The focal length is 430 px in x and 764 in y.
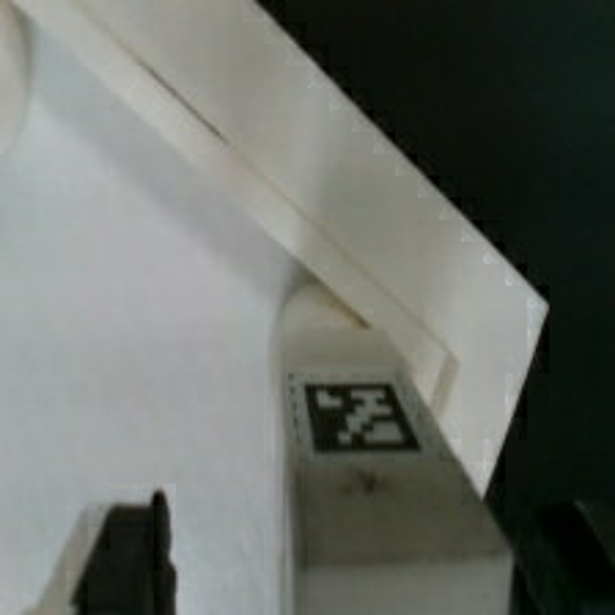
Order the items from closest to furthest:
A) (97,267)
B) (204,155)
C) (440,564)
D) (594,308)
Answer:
(440,564)
(204,155)
(97,267)
(594,308)

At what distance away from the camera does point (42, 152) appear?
0.427ft

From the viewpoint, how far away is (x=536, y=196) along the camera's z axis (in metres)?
0.15

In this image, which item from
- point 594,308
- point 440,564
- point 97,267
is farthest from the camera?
point 594,308

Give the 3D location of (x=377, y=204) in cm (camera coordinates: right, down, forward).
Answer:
(1.8, -1.5, 11.9)

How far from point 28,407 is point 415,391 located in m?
0.12

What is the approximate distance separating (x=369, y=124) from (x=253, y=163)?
31mm

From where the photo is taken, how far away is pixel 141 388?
0.470ft

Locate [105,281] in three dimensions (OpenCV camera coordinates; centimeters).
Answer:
(-6.5, -0.4, 13.7)

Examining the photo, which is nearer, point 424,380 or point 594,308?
point 424,380

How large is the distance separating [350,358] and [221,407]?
5.5cm

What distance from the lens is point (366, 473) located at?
0.250ft

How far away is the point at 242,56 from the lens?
0.11 meters

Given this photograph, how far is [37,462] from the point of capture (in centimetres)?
14.2

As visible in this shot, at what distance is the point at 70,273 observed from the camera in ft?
0.45

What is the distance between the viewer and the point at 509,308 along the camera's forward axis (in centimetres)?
12.9

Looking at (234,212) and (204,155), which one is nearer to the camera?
(204,155)

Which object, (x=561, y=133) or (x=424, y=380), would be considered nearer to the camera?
(x=424, y=380)

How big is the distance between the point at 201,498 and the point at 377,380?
0.252 feet

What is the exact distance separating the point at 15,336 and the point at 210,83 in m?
0.08

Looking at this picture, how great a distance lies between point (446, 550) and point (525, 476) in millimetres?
122

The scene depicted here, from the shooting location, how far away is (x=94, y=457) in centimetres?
14.4

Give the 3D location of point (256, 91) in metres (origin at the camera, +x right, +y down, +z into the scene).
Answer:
(-0.014, -0.030, 0.111)
